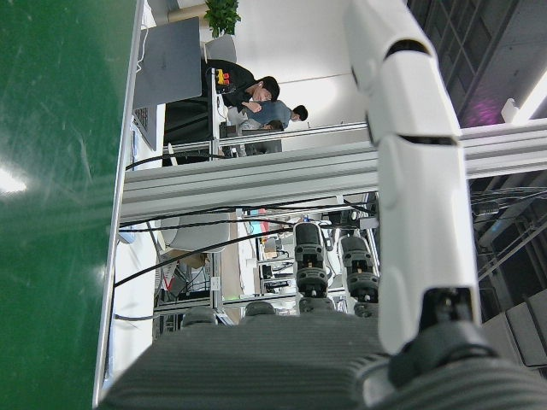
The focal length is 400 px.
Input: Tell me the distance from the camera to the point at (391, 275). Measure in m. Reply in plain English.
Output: The camera depth at the point at (391, 275) is 0.087 metres.
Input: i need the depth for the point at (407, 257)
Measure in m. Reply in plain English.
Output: The range from the camera to the point at (407, 257) is 0.085 metres.
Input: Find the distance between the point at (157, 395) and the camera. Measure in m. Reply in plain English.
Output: Along the camera's viewing axis, the point at (157, 395) is 0.079 metres out.
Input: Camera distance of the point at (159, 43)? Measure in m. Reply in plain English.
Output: The range from the camera to the point at (159, 43) is 1.202 metres.
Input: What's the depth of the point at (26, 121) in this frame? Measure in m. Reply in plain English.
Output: Along the camera's viewing axis, the point at (26, 121) is 0.224 metres out.
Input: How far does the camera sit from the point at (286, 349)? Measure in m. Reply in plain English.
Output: Relative to the camera, the point at (286, 349) sits at a depth of 0.095 metres.
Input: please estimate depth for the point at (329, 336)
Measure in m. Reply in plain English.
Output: The distance between the lens and the point at (329, 336) is 0.100 metres.
